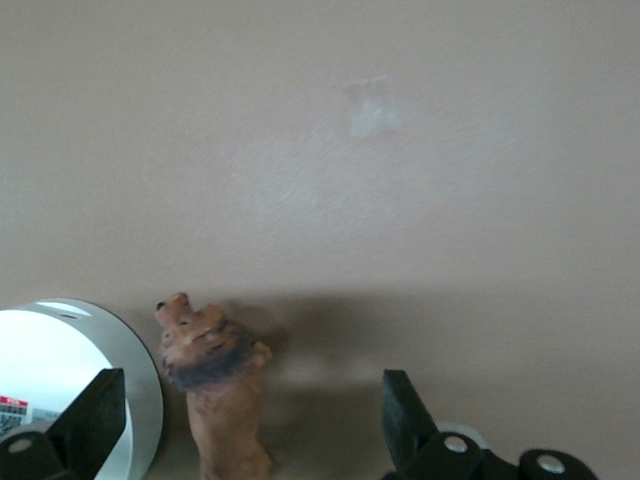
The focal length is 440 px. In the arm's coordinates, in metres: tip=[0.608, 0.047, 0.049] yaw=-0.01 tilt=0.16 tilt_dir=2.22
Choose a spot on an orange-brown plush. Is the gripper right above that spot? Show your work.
Orange-brown plush: at (212, 358)
Spot straight below the gripper: (263, 362)
Error right in the image ≈ -0.016 m
Error up in the image ≈ 0.008 m
Image right, in the arm's axes = (cos(yaw), sin(yaw)) = (cos(-0.01), sin(-0.01)) = (1.000, -0.010)
Image up, in the arm's axes = (-sin(yaw), cos(yaw)) = (0.010, 1.000)
Move = error right * image right + error up * image up = -0.016 * (1.000, -0.010) + 0.008 * (0.010, 1.000) = (-0.016, 0.008) m
Goal = tip + move = (0.608, 0.047) + (-0.016, 0.008) = (0.592, 0.055) m
Distance to move = sqrt((-0.016)^2 + 0.008^2) = 0.018 m
Lined up (within 0.02 m)? 0.018 < 0.02, so yes
